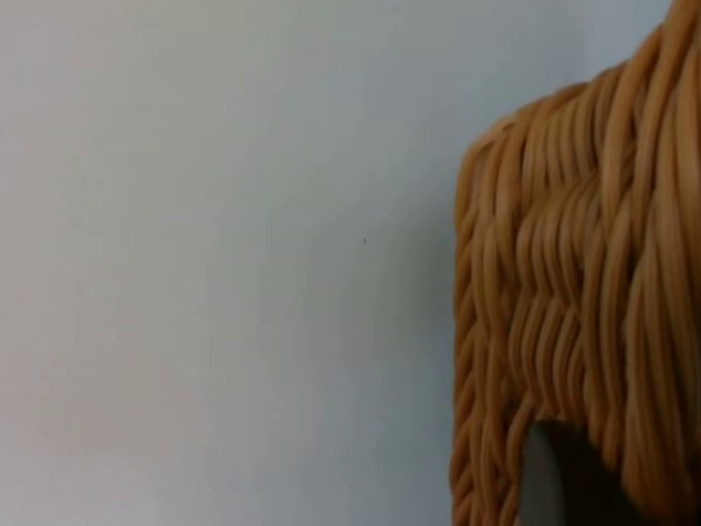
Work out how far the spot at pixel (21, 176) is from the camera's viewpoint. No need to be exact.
18 cm.
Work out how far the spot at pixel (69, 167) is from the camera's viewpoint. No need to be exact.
19 cm.
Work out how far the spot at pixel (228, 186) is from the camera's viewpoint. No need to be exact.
22 cm.
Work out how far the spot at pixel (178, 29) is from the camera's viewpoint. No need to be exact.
20 cm.
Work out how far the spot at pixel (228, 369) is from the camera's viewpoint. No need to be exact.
22 cm.
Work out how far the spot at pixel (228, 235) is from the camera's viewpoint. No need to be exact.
22 cm.
